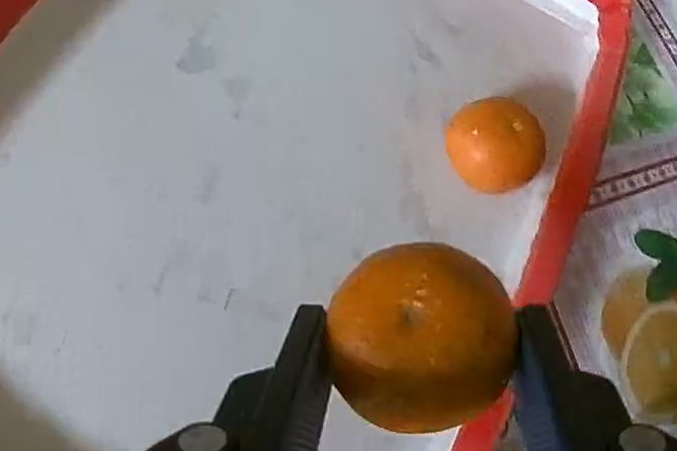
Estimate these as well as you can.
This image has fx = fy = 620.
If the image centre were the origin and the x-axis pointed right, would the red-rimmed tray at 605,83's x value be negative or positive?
Positive
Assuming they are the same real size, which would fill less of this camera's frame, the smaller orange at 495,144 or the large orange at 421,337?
The smaller orange
